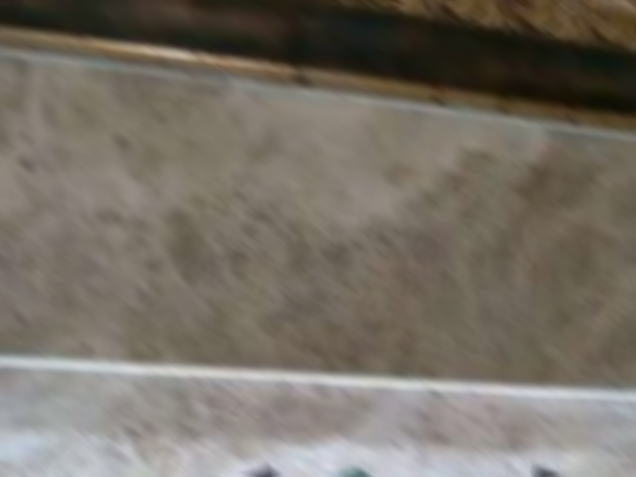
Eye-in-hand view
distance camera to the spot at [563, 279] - 0.304 m
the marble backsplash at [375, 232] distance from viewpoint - 0.298 m
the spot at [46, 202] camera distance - 0.293 m
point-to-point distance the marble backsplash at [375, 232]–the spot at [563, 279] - 0.113 m
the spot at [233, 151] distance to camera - 0.289 m
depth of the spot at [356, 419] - 0.289 m
